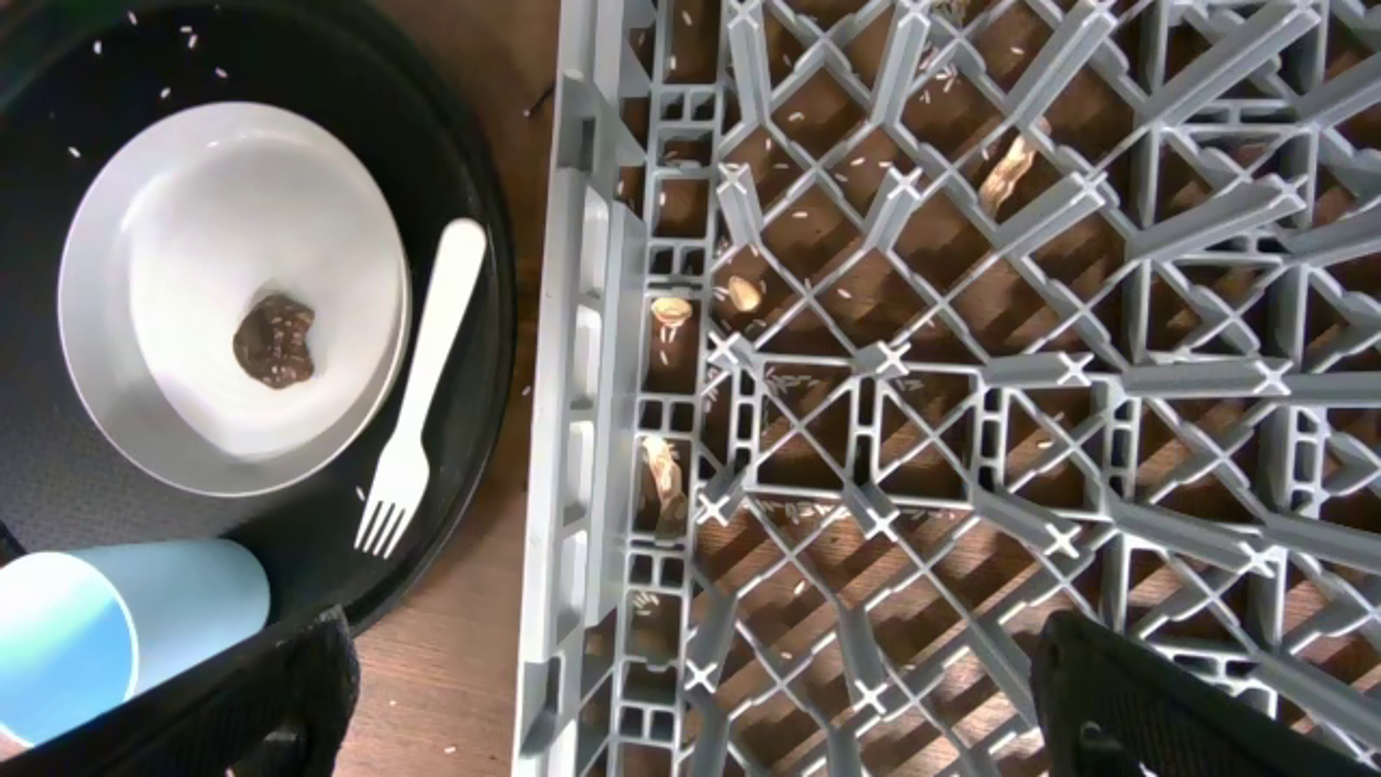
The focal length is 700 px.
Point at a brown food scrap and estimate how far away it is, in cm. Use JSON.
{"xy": [270, 335], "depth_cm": 33.6}
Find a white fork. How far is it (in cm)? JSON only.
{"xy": [404, 471], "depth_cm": 32.8}
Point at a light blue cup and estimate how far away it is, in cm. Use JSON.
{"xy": [141, 618], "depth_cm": 27.0}
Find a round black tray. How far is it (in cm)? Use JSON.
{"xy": [313, 57], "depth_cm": 34.6}
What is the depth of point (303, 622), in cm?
8.4
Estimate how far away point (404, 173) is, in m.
0.34
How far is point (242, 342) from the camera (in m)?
0.34
